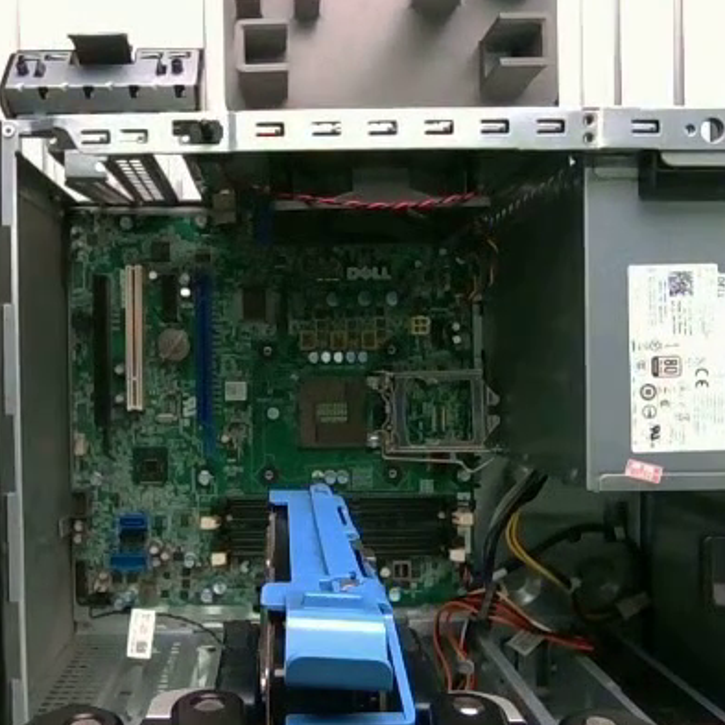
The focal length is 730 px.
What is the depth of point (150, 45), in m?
0.459
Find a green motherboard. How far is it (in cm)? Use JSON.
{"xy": [251, 356], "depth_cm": 44.2}
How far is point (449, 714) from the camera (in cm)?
11.0
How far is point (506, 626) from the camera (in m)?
0.415
